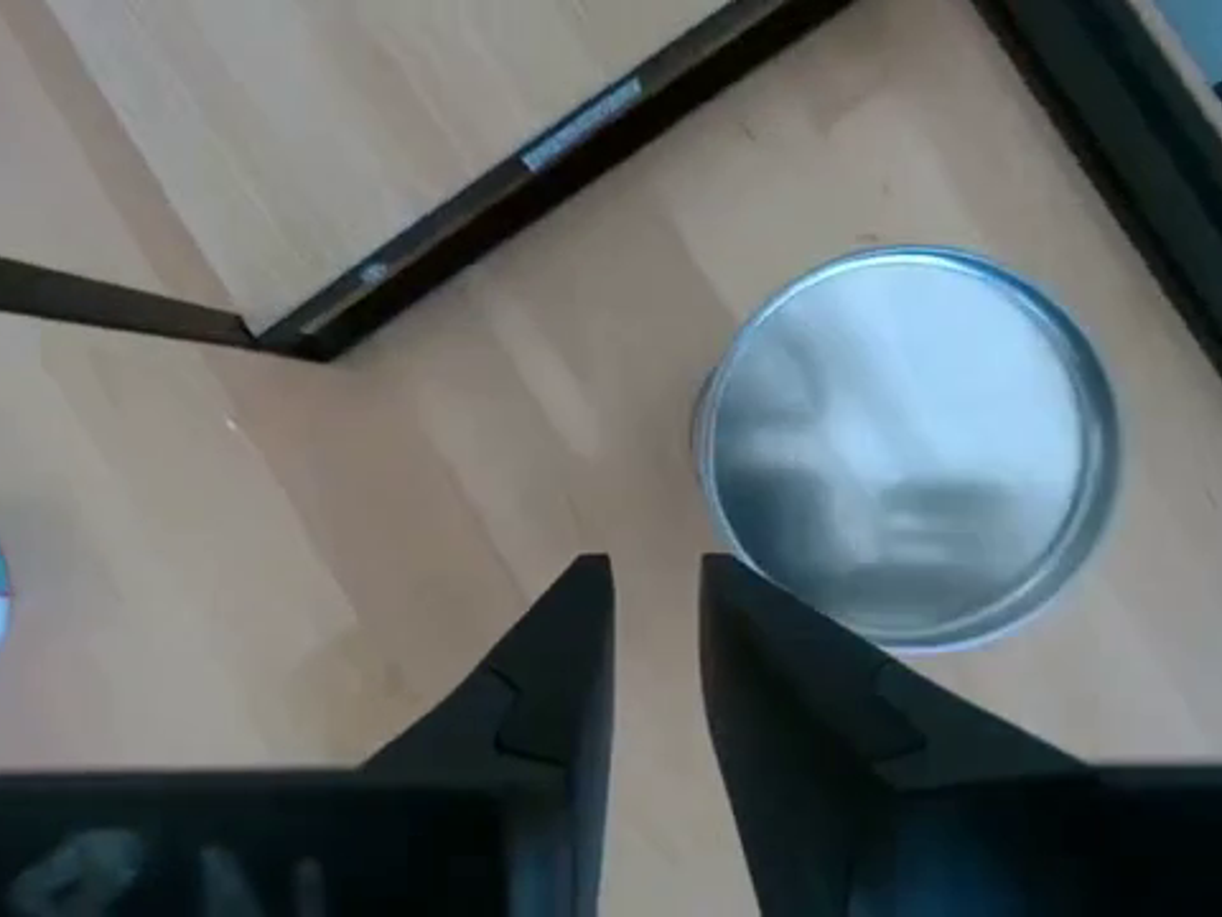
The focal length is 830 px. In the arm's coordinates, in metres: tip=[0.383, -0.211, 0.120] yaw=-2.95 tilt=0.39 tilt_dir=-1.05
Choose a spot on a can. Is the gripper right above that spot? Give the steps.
Can: pixel (907, 431)
Spot straight below the gripper: (665, 519)
Gap right in the picture ≈ 0.043 m
Gap up in the picture ≈ 0.022 m
Picture right, in the arm's axes = (cos(yaw), sin(yaw)) = (cos(-2.95), sin(-2.95)) = (-0.982, -0.190)
Picture up, in the arm's axes = (-sin(yaw), cos(yaw)) = (0.190, -0.982)
Move = gap right × picture right + gap up × picture up = 0.043 × (-0.982, -0.190) + 0.022 × (0.190, -0.982) = (-0.038, -0.030) m
New position = tip + move = (0.383, -0.211) + (-0.038, -0.030) = (0.345, -0.241) m
Distance to move = √((-0.038)² + (-0.030)²) = 0.048 m
Lined up (within 0.02 m)? 0.048 ≥ 0.02, so no
